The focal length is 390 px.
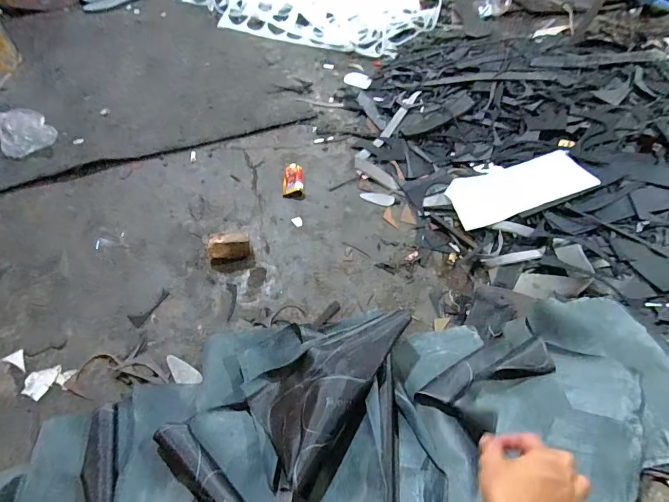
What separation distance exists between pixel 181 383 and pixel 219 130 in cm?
66.6

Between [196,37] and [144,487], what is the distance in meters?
1.379

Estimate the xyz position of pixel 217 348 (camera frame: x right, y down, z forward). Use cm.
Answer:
(-18.9, 15.6, 62.1)

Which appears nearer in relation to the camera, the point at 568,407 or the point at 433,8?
the point at 568,407

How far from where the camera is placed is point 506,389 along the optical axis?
0.585m

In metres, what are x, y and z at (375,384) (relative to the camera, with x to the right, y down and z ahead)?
(0.056, 0.187, 0.552)

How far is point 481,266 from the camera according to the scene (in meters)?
0.762

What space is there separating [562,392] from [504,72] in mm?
841

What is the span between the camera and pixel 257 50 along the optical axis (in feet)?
4.171

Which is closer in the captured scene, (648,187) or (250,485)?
(250,485)

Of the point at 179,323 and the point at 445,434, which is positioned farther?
the point at 179,323

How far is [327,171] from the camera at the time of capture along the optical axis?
93.0cm

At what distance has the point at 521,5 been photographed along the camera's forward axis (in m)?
1.365

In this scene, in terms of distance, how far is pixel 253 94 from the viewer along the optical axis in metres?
1.107

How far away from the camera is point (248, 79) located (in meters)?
1.162

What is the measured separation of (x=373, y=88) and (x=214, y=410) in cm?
95.1

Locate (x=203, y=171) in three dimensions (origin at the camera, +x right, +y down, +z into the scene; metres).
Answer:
(-0.311, -0.187, 0.905)

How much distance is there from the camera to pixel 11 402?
1.855 ft

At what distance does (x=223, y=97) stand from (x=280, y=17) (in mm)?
539

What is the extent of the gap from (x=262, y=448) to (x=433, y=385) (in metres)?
0.254

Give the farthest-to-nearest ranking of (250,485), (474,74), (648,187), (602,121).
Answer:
(474,74)
(602,121)
(648,187)
(250,485)

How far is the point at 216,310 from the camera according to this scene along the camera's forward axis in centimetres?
67.8

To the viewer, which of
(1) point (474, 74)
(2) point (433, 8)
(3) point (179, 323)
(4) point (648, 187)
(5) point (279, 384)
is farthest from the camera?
(2) point (433, 8)
